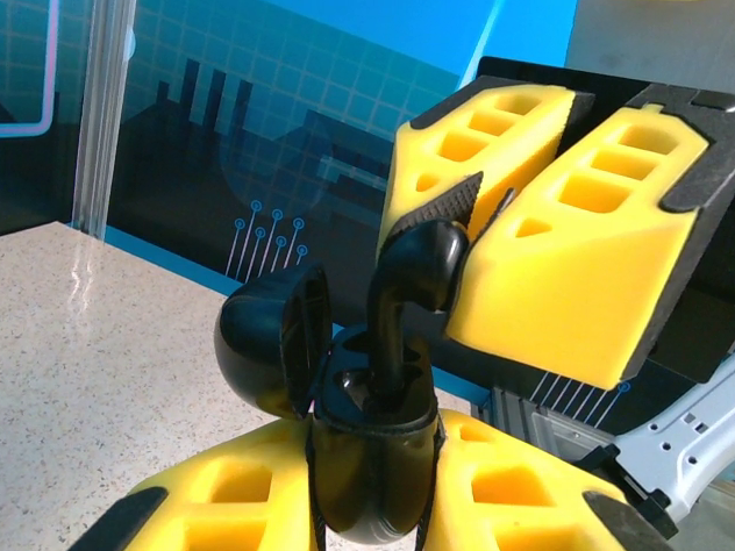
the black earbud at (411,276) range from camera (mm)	68
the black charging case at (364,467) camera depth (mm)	66
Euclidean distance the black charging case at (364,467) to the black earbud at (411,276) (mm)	29
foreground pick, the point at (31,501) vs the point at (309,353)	point at (309,353)
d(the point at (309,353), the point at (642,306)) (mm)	57
